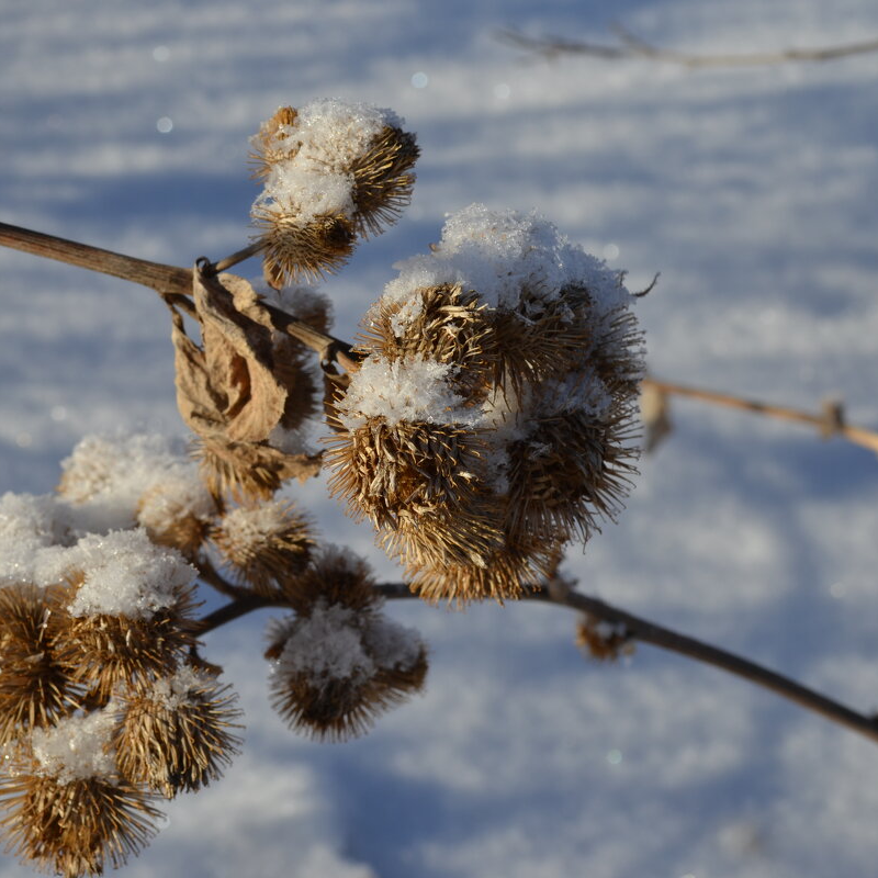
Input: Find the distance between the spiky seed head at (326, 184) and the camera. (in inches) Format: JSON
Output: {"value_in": 7.9}
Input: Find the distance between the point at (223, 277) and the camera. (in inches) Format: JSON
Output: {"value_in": 8.4}
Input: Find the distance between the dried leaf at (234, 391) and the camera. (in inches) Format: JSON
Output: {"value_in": 8.7}
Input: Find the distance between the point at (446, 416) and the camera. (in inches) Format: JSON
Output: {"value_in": 7.5}
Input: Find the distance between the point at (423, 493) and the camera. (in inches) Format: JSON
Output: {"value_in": 7.6}
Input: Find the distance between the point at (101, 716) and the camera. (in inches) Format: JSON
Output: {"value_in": 8.8}
